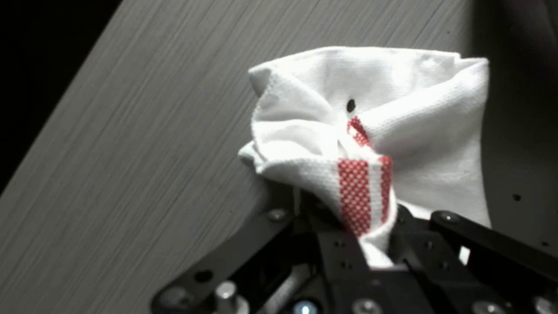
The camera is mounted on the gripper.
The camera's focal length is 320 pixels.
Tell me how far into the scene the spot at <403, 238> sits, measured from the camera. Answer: Its depth is about 11 cm.
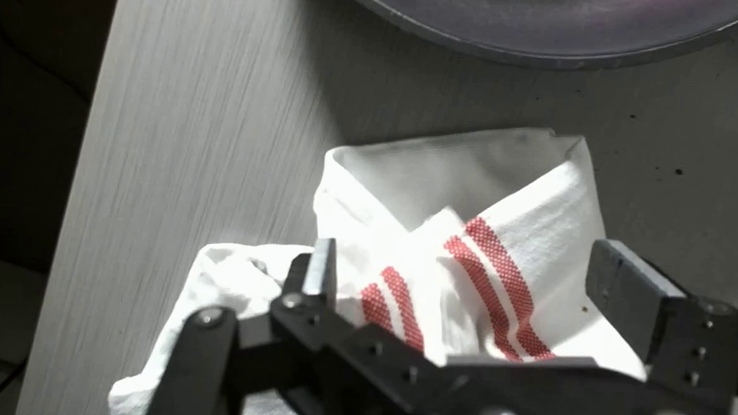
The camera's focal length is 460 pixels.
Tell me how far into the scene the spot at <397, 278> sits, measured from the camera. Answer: Its depth is about 19 cm.
